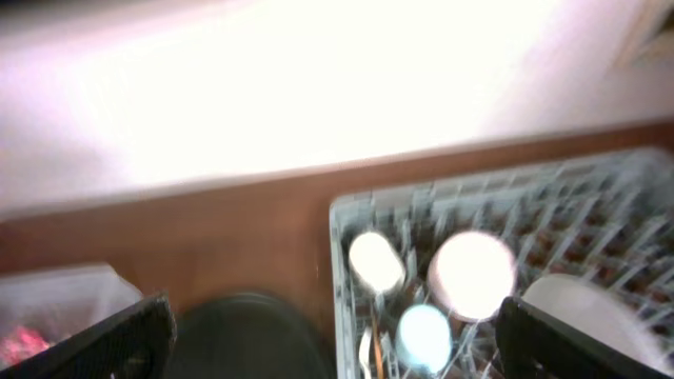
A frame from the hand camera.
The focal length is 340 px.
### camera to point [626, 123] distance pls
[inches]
Roughly 26.0 in

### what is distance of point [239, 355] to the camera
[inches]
Roughly 21.3 in

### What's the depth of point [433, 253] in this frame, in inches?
Roughly 22.3 in

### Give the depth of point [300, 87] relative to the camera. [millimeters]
Roughly 594 mm

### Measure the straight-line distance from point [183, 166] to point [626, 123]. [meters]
Roughly 0.907 m

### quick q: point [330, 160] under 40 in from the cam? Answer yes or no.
Yes

